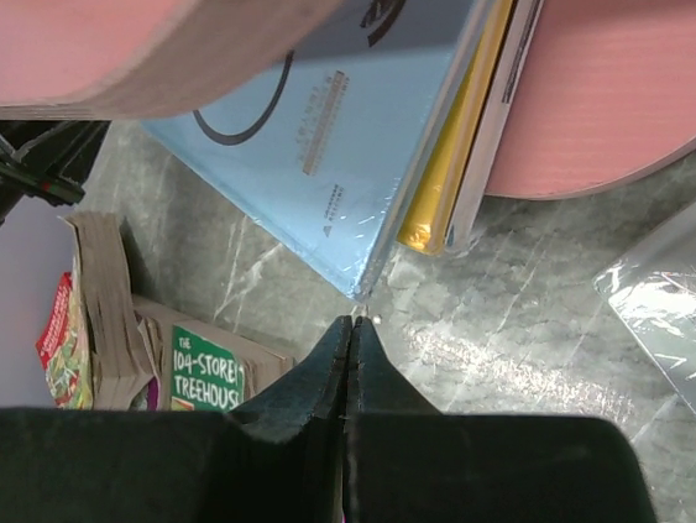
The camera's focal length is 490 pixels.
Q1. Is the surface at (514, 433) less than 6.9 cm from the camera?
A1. Yes.

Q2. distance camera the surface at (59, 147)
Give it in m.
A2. 0.326 m.

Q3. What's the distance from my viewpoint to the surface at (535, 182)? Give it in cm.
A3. 19.2 cm.

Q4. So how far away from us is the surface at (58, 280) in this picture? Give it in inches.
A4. 26.3 in.

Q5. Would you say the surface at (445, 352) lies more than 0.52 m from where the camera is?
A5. No.

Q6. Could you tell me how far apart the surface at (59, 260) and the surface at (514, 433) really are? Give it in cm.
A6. 74.8 cm.

